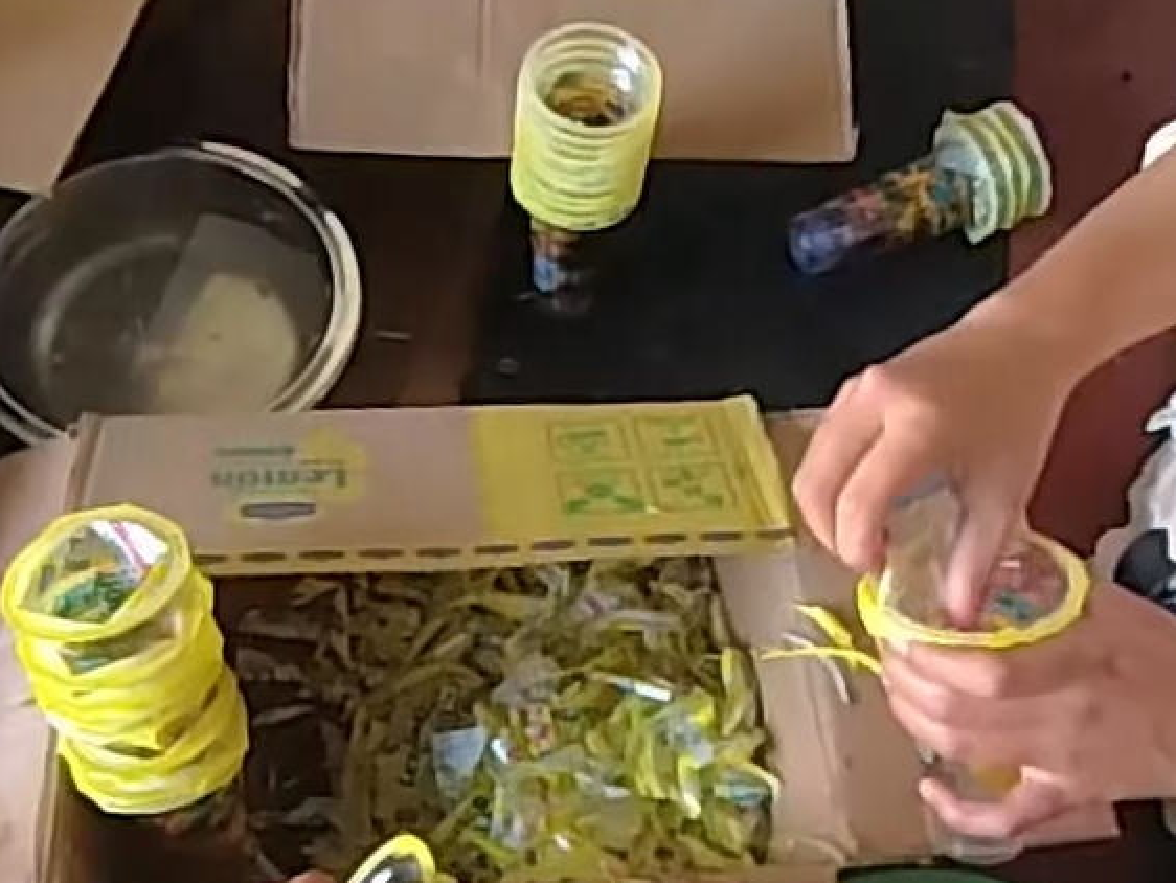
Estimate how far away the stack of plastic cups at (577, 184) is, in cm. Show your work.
Opposite edges: (598, 23), (562, 310)
Physical size ≈ 16.6 cm
Size in pixels = √((598 - 562)² + (310 - 23)²) = 289 px
Focal length ≈ 1420 px
Distance = focal length × physical size / size in pixels = 1420 × 16.6 / 289 = 81.6 cm
